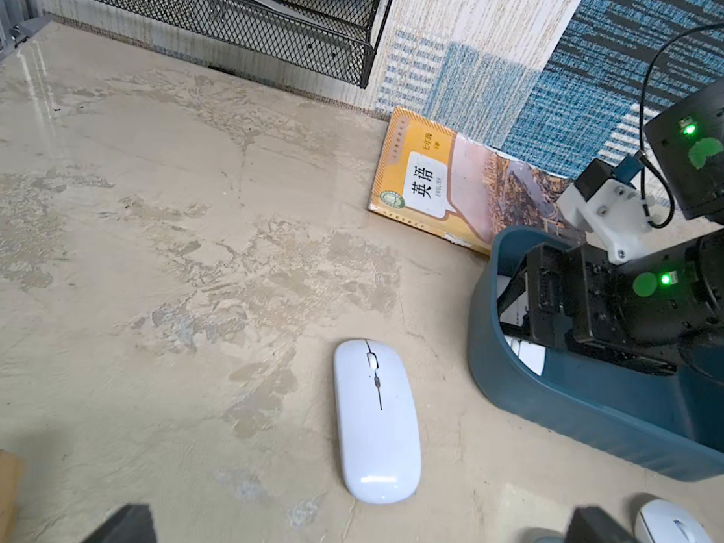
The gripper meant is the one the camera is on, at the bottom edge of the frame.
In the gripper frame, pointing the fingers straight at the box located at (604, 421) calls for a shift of 6.8 in to the right and 5.5 in down.
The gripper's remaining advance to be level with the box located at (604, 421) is 6.8 in.
